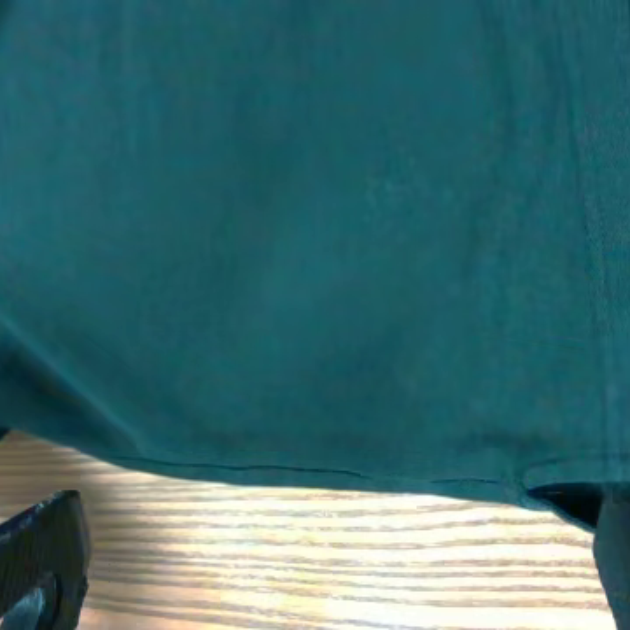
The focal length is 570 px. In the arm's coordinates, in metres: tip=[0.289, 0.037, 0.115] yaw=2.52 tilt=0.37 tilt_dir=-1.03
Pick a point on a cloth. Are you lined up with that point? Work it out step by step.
Cloth: at (233, 242)
Where the gripper would land: (473, 318)
Gap right in the picture ≈ -0.101 m
Gap up in the picture ≈ 0.022 m
Picture right, in the arm's axes = (cos(yaw), sin(yaw)) = (cos(2.52), sin(2.52)) = (-0.813, 0.582)
Picture up, in the arm's axes = (-sin(yaw), cos(yaw)) = (-0.582, -0.813)
Move = gap right × picture right + gap up × picture up = -0.101 × (-0.813, 0.582) + 0.022 × (-0.582, -0.813) = (0.069, -0.077) m
Goal = tip + move = (0.289, 0.037) + (0.069, -0.077) = (0.358, -0.040) m
Distance to move = √(0.069² + (-0.077)²) = 0.103 m
Lined up (within 0.02 m)? 0.103 ≥ 0.02, so no
